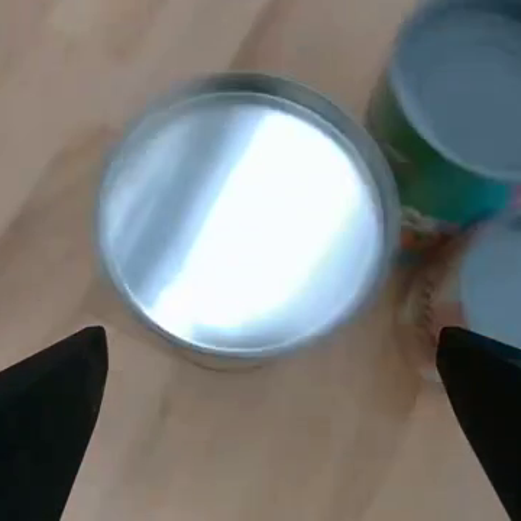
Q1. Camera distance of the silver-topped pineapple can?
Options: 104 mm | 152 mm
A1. 104 mm

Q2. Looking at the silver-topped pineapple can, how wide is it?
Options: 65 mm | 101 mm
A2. 65 mm

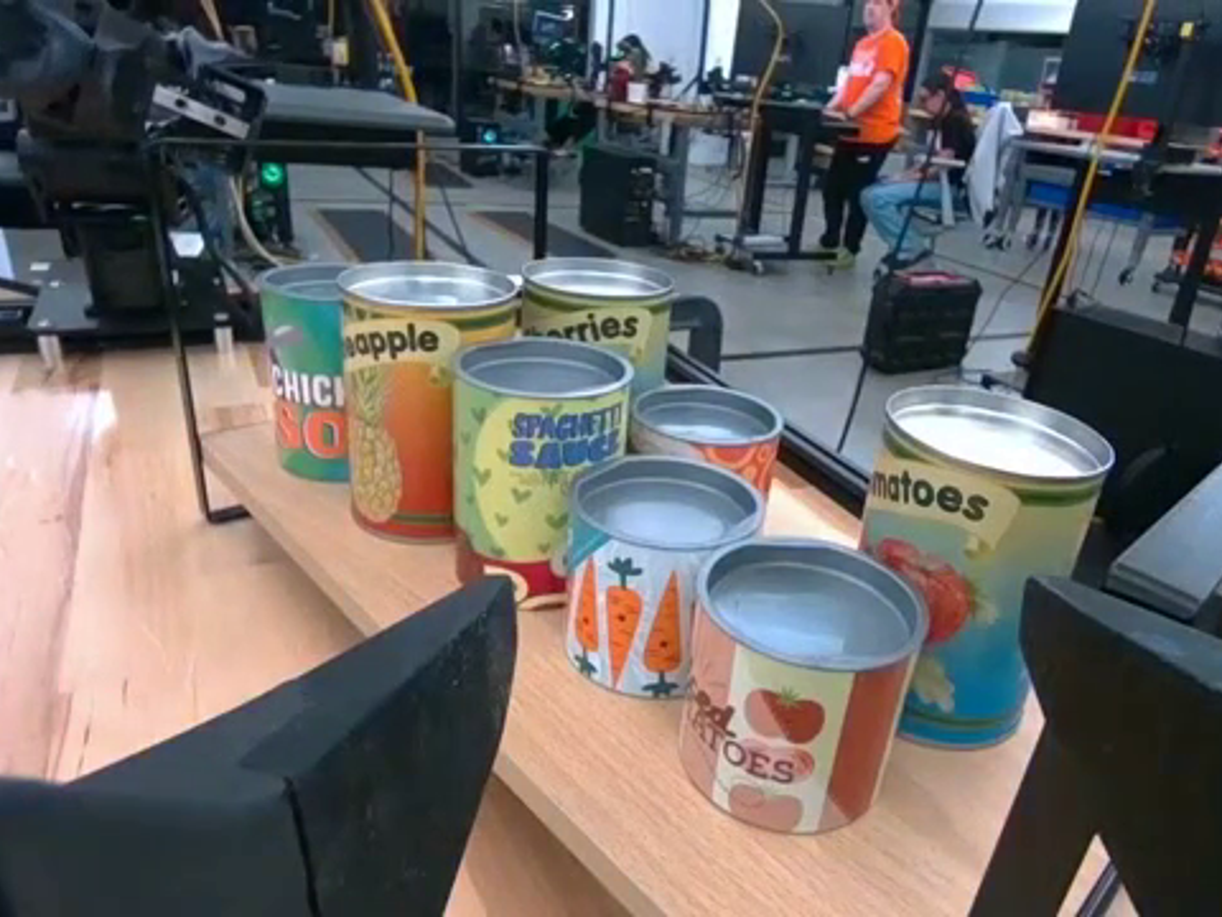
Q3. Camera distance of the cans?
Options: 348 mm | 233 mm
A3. 233 mm

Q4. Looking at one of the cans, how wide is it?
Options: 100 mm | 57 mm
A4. 57 mm

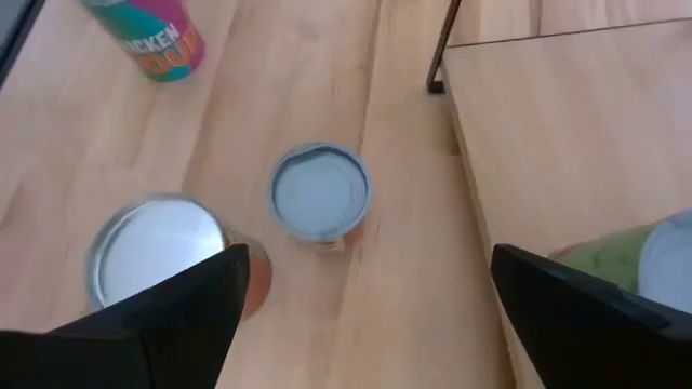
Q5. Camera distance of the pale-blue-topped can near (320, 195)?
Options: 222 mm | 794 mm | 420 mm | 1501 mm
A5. 222 mm

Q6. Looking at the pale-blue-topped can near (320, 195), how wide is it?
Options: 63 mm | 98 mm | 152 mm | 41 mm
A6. 63 mm

